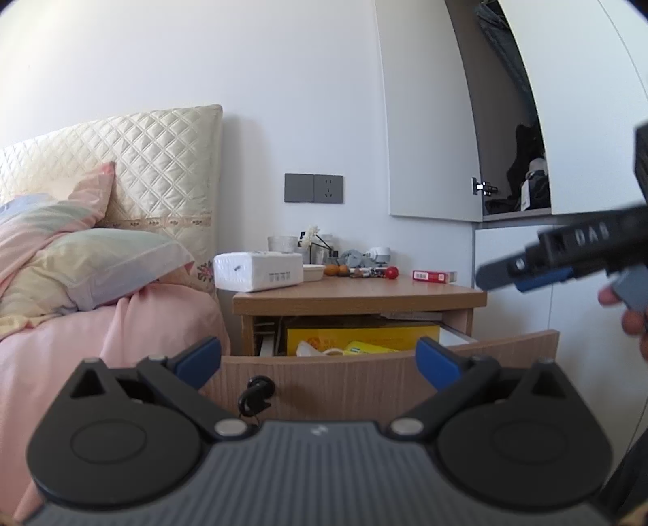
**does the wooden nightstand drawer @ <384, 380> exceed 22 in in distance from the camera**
no

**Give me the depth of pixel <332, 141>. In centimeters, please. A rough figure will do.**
86 cm, roughly.

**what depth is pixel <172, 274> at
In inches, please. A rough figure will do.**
It's 22 in away.

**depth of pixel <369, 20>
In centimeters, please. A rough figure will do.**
84 cm from the camera.

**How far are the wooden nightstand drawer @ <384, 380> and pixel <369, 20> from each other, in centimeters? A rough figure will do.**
Looks like 122 cm.

